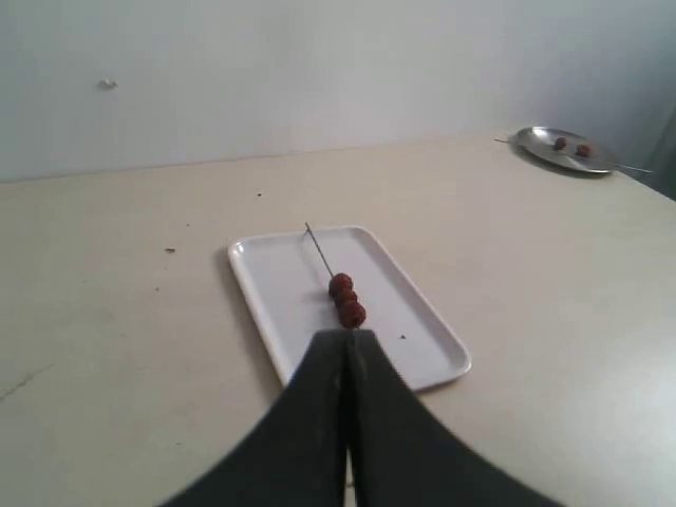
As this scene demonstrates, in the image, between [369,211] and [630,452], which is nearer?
[630,452]

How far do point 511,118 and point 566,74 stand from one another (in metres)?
0.13

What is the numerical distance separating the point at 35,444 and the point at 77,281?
0.619ft

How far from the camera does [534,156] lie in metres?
1.01

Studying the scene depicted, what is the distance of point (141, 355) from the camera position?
0.48m

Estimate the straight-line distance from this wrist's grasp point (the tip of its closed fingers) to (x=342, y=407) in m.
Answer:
0.02

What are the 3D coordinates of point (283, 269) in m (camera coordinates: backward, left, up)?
(-0.607, 0.061, -0.047)

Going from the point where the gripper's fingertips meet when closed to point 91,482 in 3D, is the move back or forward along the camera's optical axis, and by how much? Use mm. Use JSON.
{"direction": "forward", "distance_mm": 259}

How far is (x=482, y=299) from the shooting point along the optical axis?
621mm

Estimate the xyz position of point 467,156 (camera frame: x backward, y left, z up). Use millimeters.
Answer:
(-960, -242, 134)

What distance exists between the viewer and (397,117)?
92.6 cm

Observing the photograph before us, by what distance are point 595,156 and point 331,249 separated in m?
0.65

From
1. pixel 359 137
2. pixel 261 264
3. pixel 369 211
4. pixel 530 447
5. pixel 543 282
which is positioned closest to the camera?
pixel 530 447

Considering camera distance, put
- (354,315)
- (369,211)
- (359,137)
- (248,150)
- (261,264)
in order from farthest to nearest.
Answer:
(359,137), (248,150), (369,211), (261,264), (354,315)

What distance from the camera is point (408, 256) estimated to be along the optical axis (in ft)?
2.20

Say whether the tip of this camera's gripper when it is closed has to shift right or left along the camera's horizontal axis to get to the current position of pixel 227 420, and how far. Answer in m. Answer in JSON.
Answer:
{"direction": "left", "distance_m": 0.092}

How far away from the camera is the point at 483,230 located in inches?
29.61

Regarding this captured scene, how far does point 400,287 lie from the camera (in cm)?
61.1

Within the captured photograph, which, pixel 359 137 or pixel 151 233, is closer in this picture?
pixel 151 233

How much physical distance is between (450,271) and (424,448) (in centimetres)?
60.0

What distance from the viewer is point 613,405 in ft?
1.68

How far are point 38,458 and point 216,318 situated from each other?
0.621 feet

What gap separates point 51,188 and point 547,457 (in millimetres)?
643

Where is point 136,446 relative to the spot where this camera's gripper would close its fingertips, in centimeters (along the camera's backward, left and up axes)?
(-28.6, 15.6, -13.5)

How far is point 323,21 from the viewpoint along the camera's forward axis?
0.75 metres

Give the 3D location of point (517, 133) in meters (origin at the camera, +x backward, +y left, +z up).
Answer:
(-1.072, -0.371, 0.197)
